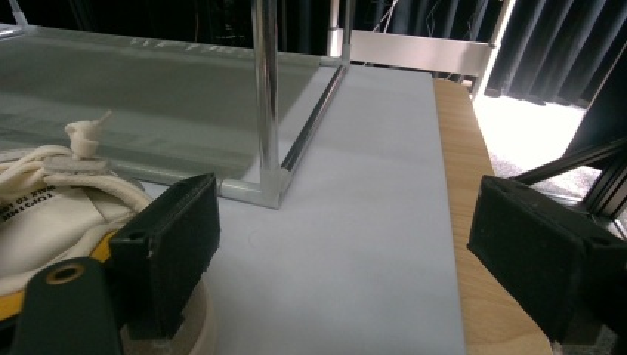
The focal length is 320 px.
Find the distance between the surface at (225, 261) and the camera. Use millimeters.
approx. 157 mm
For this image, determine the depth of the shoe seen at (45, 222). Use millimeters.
approx. 107 mm
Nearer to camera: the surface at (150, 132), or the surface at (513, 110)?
the surface at (150, 132)
